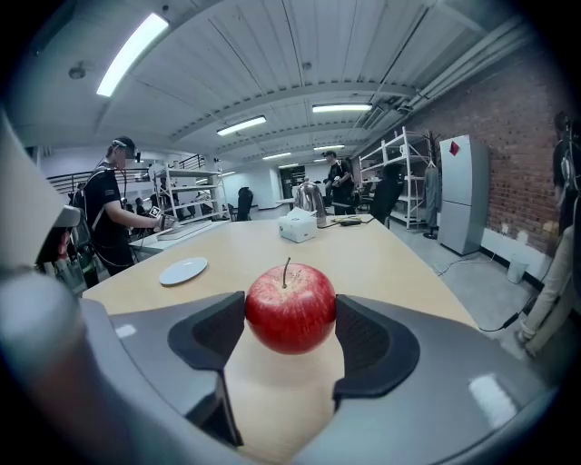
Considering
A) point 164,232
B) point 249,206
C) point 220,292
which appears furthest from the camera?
point 249,206

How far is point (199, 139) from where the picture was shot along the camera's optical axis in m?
3.10

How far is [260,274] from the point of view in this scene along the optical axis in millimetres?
313

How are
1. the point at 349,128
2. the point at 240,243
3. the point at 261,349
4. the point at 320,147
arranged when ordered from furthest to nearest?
the point at 320,147
the point at 349,128
the point at 240,243
the point at 261,349

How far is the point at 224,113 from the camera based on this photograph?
2141mm

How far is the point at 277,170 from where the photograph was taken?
5.10m

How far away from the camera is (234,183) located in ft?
17.31

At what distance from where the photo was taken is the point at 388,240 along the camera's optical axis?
0.39 meters

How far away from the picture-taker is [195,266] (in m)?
0.36

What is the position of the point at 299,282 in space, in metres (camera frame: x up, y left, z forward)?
(-0.038, -0.005, 0.091)

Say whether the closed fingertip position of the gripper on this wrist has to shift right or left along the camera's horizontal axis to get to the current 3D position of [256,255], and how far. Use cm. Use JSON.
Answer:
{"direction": "left", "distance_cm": 10.2}

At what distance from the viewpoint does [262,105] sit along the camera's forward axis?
226.3 centimetres

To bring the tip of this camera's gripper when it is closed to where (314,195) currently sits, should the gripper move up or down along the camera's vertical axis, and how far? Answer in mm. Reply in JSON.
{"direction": "up", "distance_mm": 196}

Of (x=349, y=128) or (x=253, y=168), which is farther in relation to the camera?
(x=253, y=168)

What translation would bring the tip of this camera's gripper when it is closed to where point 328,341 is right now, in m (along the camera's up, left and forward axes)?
(-0.093, -0.054, 0.035)

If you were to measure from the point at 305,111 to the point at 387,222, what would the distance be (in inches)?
124.95

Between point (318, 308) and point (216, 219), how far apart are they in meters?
4.96

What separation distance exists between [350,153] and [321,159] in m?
1.16

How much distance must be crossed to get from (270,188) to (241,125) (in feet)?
8.99

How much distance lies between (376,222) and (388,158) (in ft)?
12.37

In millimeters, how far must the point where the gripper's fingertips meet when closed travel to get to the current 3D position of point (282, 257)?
280

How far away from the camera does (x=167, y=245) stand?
600 mm

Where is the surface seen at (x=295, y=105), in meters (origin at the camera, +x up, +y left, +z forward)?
(2.699, -0.087, 2.451)

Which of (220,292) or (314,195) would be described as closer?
(220,292)

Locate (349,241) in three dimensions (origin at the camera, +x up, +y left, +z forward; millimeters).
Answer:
(-44, -192, 429)

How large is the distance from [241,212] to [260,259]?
6.792ft

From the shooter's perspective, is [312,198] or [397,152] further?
[397,152]
